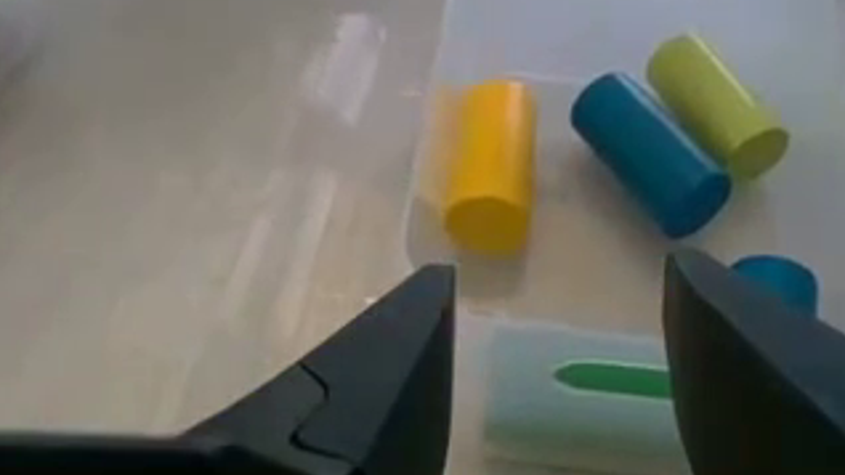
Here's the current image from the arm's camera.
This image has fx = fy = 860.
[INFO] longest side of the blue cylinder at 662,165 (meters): 0.066
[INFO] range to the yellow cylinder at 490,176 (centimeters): 28.7
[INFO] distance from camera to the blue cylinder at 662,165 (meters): 0.296
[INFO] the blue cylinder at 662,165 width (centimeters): 2.8
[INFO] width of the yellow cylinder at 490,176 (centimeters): 2.8
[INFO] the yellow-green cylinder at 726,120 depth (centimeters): 31.2
